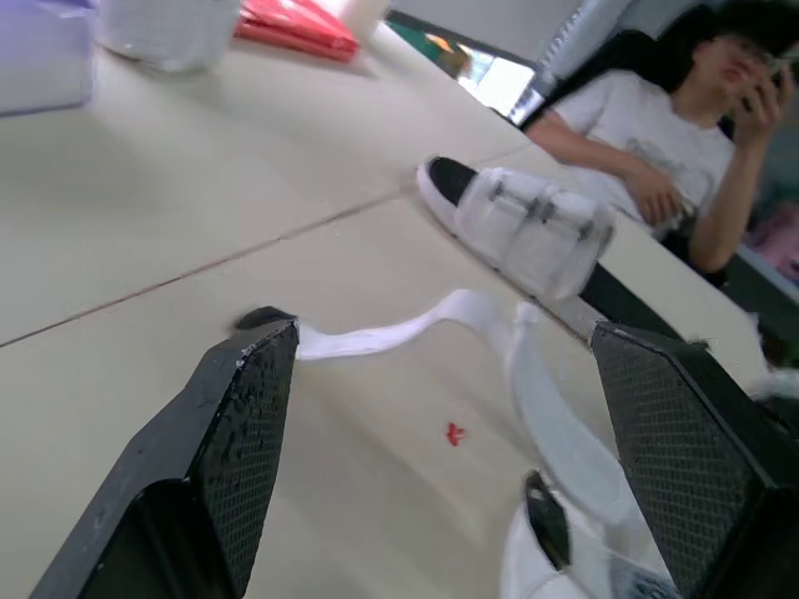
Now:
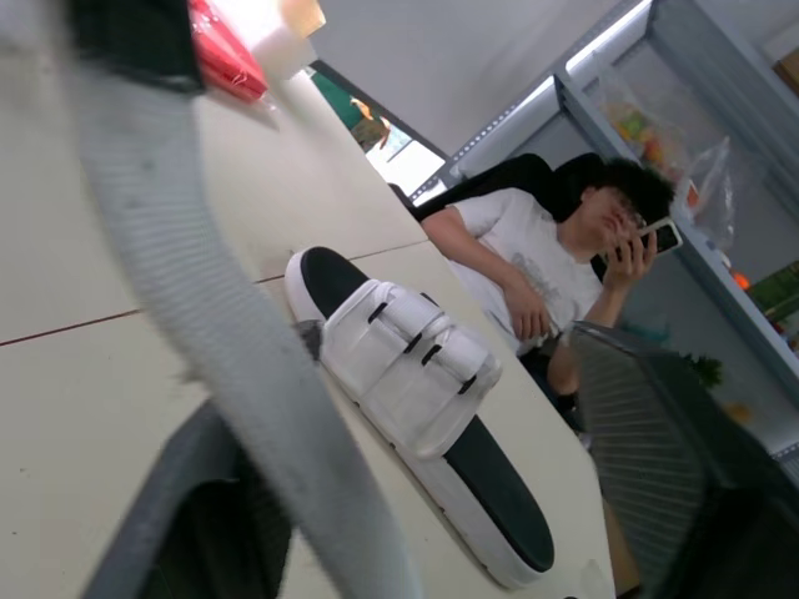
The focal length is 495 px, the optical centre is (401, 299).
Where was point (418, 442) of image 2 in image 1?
[555, 288]
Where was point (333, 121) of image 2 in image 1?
[421, 61]
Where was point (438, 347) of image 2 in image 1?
[553, 205]
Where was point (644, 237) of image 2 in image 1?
[775, 77]
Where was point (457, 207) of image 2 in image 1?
[557, 111]
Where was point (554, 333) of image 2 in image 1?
[689, 211]
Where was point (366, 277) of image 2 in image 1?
[481, 174]
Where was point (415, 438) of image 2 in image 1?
[551, 285]
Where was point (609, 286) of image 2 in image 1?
[742, 143]
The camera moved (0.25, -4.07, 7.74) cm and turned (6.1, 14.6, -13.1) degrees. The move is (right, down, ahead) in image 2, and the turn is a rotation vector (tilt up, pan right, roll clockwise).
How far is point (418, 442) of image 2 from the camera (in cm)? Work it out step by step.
Match in image 1: (555, 288)
Lens distortion: small
With the camera's turn undone = (555, 288) rotated by (-6.1, -14.6, 13.1) degrees = (418, 360)
Disparity in y = 360 - 442 = -82 px
Pixels from centre = 360 - 299 = 61 px
Depth = (focal length * move down - pixels from centre * move ahead) / disparity = (495 * (-4.07) - 61 * 7.74) / (-82) = (-2014.65 - 472.14) / (-82) = -2486.79 / (-82) = 30.3 cm
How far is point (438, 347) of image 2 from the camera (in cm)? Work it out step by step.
Match in image 1: (553, 205)
Lens distortion: small
With the camera's turn undone = (553, 205) rotated by (-6.1, -14.6, 13.1) degrees = (433, 282)
Disparity in y = 282 - 347 = -65 px
Pixels from centre = 282 - 299 = -17 px
Depth = (focal length * move down - pixels from centre * move ahead) / disparity = (495 * (-4.07) - (-17) * 7.74) / (-65) = (-2014.65 - (-131.58)) / (-65) = -1883.07 / (-65) = 29.0 cm
